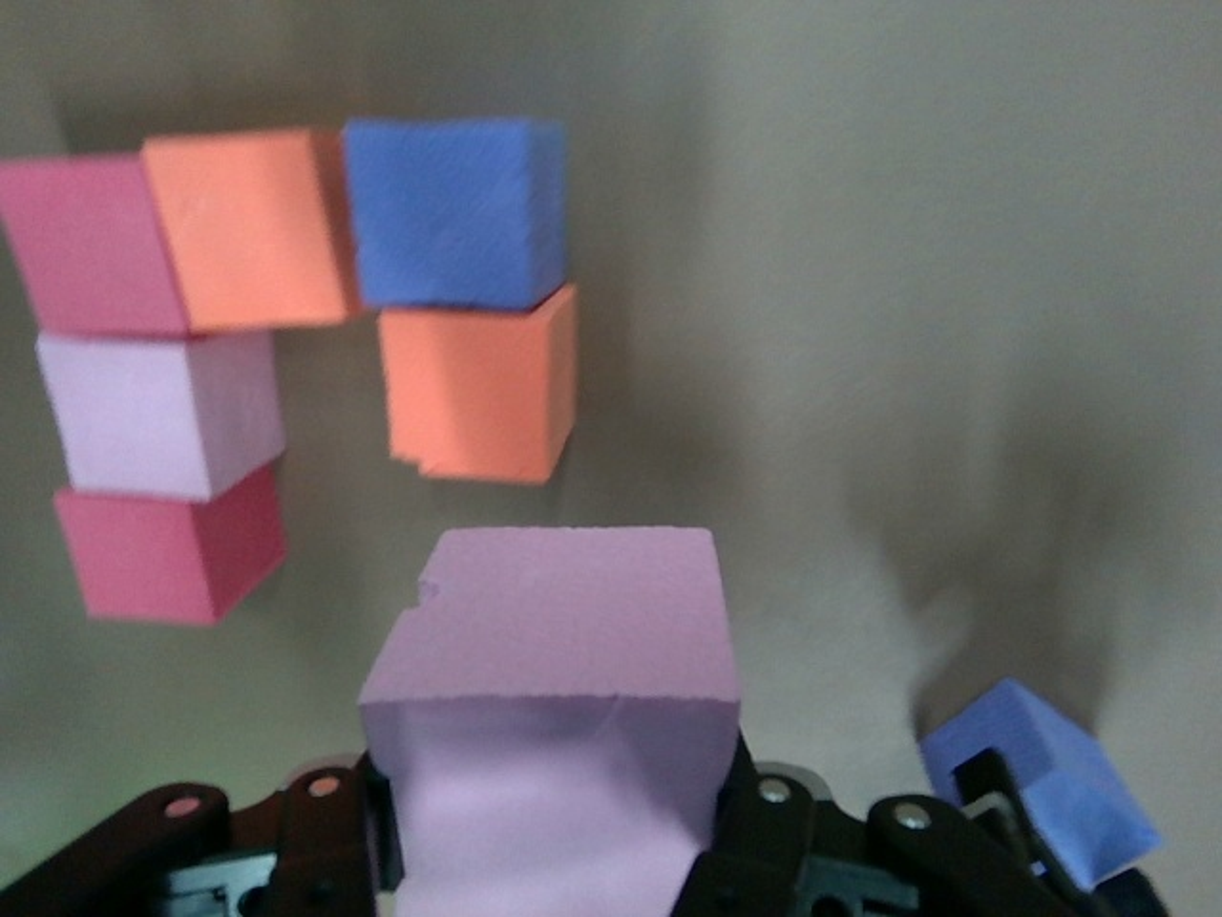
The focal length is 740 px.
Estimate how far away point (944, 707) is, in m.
0.36
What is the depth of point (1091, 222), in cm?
27.0
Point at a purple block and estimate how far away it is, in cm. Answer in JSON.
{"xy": [548, 707], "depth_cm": 11.3}
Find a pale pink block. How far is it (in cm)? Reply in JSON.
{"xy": [163, 419], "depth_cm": 28.5}
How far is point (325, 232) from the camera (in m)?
0.25
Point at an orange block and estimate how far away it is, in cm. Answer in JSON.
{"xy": [252, 205], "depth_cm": 24.8}
